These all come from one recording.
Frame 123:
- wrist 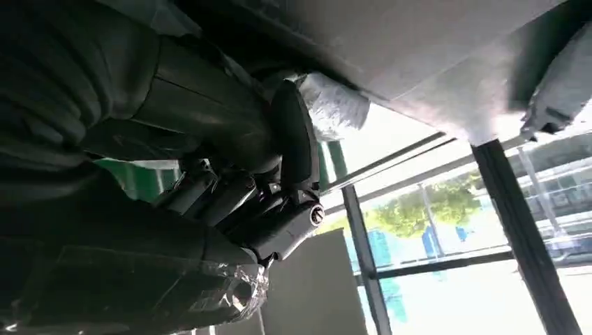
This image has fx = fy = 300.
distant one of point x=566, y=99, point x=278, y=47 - Point x=566, y=99.
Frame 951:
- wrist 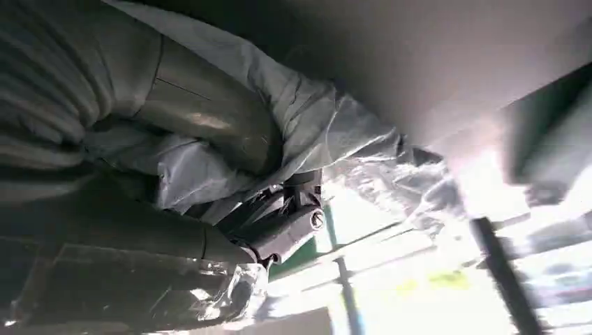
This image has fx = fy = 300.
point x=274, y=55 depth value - 0.15 meters.
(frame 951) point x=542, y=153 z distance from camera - 0.33 meters.
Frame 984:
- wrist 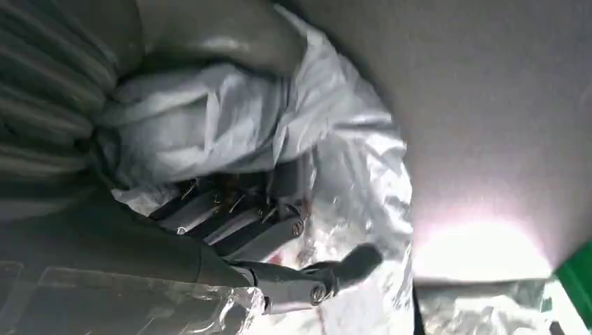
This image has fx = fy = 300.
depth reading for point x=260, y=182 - 0.15 meters.
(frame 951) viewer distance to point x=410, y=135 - 0.24 meters.
